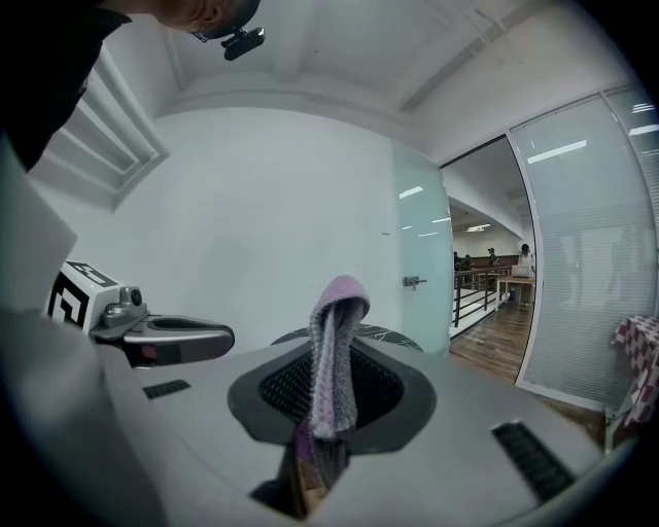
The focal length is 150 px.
[request] Tell me the distance from the viewpoint to pixel (317, 208).
[reply] 1094 millimetres
[request] Tell me the distance from the viewpoint to pixel (458, 286).
[reply] 2092 millimetres
[request] Tell me the distance from the viewpoint to pixel (413, 270).
[reply] 1307 millimetres
[request] Tell me the distance from the viewpoint to pixel (298, 126).
[reply] 1051 millimetres
[request] Tell me the distance from the viewpoint to pixel (345, 273).
[reply] 1155 millimetres
[request] Tell me the distance from the viewpoint to pixel (288, 149).
[reply] 1025 millimetres
